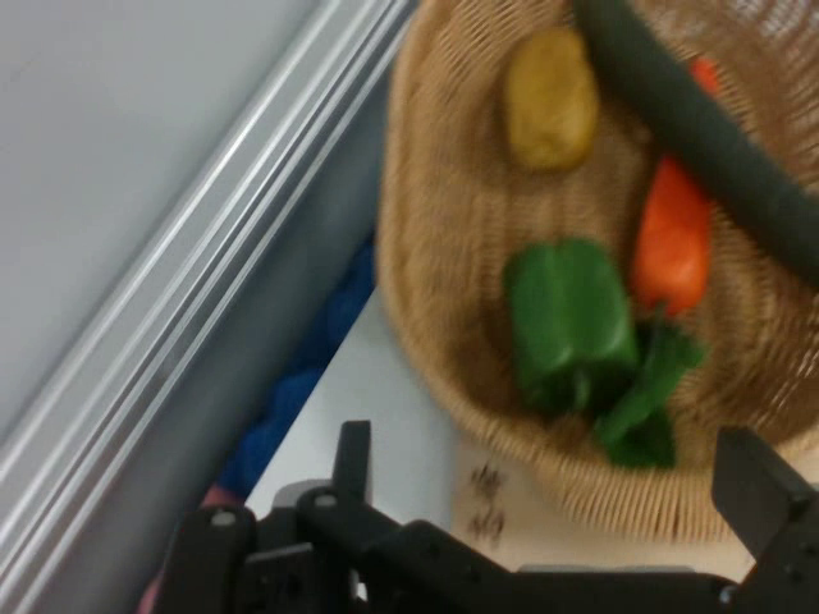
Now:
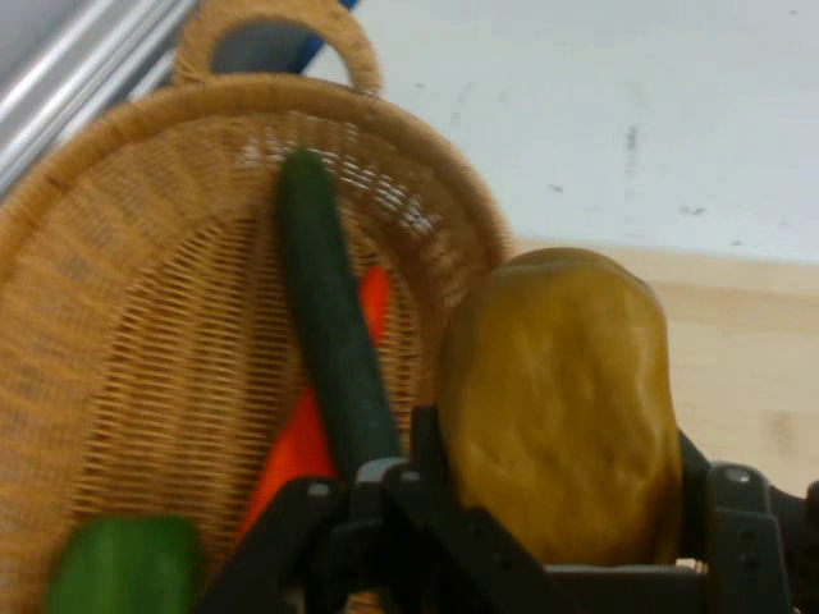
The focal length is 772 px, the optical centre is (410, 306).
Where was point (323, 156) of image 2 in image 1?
out of view
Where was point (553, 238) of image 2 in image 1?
out of view
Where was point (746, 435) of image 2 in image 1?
out of view
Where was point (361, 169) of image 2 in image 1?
out of view
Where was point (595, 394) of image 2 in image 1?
out of view
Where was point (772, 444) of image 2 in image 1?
out of view
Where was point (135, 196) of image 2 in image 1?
[485, 27]
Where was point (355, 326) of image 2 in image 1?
[703, 87]
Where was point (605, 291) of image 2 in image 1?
out of view
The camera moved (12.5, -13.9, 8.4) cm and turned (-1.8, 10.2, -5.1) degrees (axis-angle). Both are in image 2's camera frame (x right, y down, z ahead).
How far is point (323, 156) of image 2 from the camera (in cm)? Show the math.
Same point in image 1: out of view, so can't triangulate
Depth by eye ≈ 43.5 cm
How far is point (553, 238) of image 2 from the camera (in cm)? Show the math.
Same point in image 1: out of view, so can't triangulate
Depth by eye ≈ 47.8 cm
